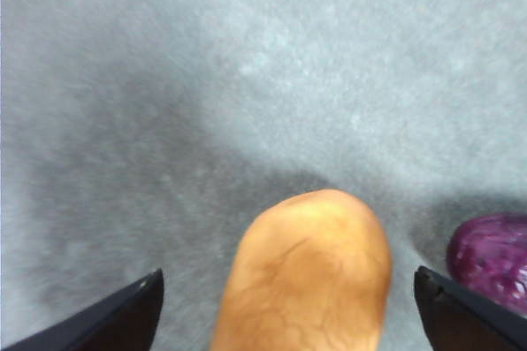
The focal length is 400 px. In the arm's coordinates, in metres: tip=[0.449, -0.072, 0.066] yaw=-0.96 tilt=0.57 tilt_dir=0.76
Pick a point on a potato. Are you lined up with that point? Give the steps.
Potato: at (301, 306)
Spot straight below the gripper: (289, 281)
Offset right in the image ~ 0.004 m
Offset up in the image ~ -0.008 m
Image right, in the arm's axes = (cos(yaw), sin(yaw)) = (cos(-0.96), sin(-0.96)) = (0.574, -0.819)
Image up, in the arm's axes = (-sin(yaw), cos(yaw)) = (0.819, 0.574)
Move = offset right * image right + offset up * image up = 0.004 * (0.574, -0.819) + (-0.008) * (0.819, 0.574) = (-0.004, -0.008) m
Goal = tip + move = (0.449, -0.072) + (-0.004, -0.008) = (0.445, -0.080) m
Length of the move = sqrt((-0.004)**2 + (-0.008)**2) = 0.009 m
Lined up (within 0.02 m)? 0.009 < 0.02, so yes
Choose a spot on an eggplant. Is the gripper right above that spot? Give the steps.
Eggplant: at (511, 263)
Spot straight below the gripper: (289, 281)
Offset right in the image ~ 0.078 m
Offset up in the image ~ 0.007 m
Image right, in the arm's axes = (cos(yaw), sin(yaw)) = (cos(-0.96), sin(-0.96)) = (0.574, -0.819)
Image up, in the arm's axes = (-sin(yaw), cos(yaw)) = (0.819, 0.574)
Move = offset right * image right + offset up * image up = 0.078 * (0.574, -0.819) + 0.007 * (0.819, 0.574) = (0.051, -0.060) m
Goal = tip + move = (0.449, -0.072) + (0.051, -0.060) = (0.500, -0.132) m
Length of the move = sqrt(0.051**2 + (-0.060)**2) = 0.079 m
Lined up (within 0.02 m)? 0.079 >= 0.02, so no
